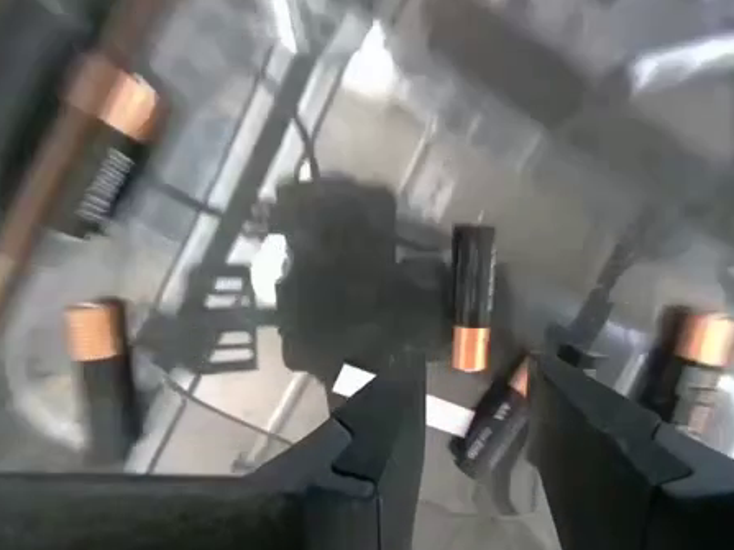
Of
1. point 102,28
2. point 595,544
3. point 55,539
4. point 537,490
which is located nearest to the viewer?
point 55,539

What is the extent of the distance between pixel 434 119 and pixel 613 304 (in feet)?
0.261

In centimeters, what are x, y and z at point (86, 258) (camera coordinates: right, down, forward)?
(-7.3, -0.4, 14.9)

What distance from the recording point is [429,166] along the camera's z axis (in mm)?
152

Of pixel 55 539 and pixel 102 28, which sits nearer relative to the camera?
pixel 55 539

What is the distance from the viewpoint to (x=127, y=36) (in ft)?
0.465

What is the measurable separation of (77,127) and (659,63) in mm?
163

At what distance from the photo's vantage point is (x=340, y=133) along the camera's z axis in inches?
5.89

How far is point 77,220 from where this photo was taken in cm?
14.6

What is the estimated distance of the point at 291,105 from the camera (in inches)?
5.83

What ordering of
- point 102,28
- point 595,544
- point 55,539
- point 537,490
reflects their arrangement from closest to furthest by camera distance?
point 55,539, point 595,544, point 102,28, point 537,490

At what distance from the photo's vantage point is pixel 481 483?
164 mm

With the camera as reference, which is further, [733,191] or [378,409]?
[733,191]

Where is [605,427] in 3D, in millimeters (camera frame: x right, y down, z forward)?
(32, 21, 68)

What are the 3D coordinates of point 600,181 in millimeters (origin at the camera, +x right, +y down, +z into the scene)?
(71, -29, 155)

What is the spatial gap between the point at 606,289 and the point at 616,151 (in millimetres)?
42

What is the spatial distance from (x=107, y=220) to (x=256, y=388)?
5.9 cm

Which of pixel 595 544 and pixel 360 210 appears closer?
pixel 595 544

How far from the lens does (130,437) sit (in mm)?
156

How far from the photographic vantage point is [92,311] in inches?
5.71

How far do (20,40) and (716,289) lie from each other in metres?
0.207

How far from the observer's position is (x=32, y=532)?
38mm

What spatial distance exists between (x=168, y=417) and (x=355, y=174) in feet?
0.284
